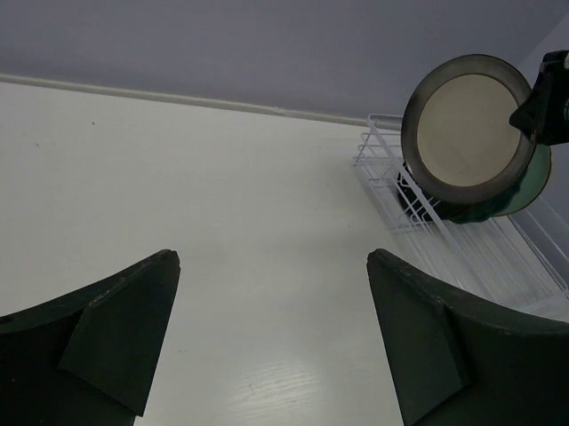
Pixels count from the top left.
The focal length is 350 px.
**Question:** what is distance of the point @ 464,120 to the camera
Use millimeters.
**Answer:** 540

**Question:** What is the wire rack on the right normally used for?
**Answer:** It is normally used to hold dishes upright so they can drain and dry.

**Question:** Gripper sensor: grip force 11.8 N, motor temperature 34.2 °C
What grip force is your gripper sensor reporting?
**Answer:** My gripper sensor is reporting a grip force of 11.8 N.

**Question:** how far is the point @ 464,120 from the rack @ 462,253 in real life
Use millimeters.
**Answer:** 230

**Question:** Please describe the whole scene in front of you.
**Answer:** I see a mostly bare, pale tabletop with a grey surface behind it. On the right, a white wire rack has a plate with a pale center and dark rim by it, with something green behind the plate and a dark object touching its edge. My two dark gripper fingers show at the bottom left and bottom right.

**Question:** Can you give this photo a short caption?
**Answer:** A dark-rimmed plate with a pale center is at a white wire rack on a pale tabletop.

